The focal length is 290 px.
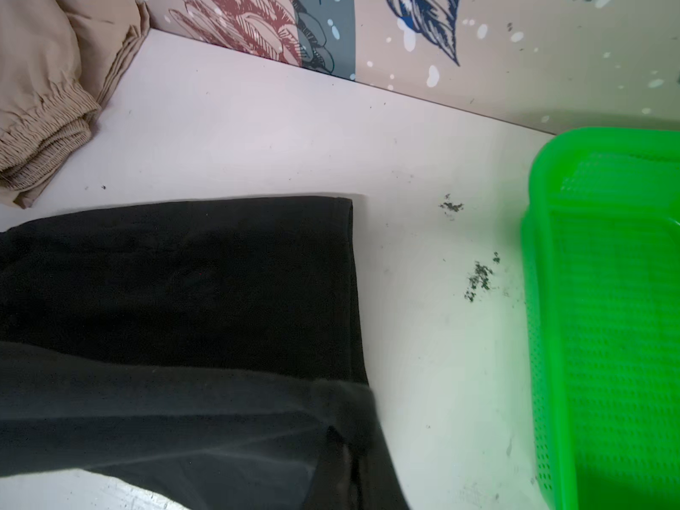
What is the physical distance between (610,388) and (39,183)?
721 mm

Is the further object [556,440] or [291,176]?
[291,176]

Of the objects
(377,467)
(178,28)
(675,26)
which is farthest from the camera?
(178,28)

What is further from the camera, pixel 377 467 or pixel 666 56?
pixel 666 56

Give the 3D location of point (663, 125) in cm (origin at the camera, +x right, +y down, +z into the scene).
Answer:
(39.3, -14.8, 32.3)

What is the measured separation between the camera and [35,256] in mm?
353

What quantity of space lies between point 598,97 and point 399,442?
0.440 meters

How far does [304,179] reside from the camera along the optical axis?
382mm

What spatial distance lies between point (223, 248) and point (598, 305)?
0.429 metres

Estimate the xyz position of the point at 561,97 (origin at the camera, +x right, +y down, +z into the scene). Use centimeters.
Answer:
(28.1, -18.6, 34.3)

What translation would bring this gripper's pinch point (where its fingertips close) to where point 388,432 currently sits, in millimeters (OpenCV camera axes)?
(47, 123, 203)

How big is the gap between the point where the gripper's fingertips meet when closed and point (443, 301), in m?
0.259

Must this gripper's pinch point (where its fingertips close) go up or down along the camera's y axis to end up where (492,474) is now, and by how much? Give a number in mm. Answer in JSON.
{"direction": "down", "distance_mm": 155}

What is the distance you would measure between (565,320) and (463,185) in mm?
187

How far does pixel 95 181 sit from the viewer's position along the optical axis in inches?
15.93

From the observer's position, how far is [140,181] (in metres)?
0.400

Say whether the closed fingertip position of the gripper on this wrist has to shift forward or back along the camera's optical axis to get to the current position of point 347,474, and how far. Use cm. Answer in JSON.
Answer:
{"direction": "back", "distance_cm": 2.9}

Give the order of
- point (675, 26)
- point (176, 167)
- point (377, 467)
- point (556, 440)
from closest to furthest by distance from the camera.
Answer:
point (377, 467) → point (556, 440) → point (675, 26) → point (176, 167)

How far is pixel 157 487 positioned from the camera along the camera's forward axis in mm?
298

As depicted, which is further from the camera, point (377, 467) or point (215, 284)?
point (215, 284)

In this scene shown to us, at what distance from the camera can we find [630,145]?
25.7cm

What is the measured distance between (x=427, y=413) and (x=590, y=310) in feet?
0.696

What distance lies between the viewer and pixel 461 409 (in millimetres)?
297

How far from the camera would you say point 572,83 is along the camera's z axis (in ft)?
1.067

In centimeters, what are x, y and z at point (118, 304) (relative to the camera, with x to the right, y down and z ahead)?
(-24.2, 5.0, 32.8)

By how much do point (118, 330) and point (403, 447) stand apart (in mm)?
321

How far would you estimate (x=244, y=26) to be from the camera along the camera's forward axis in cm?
42.7
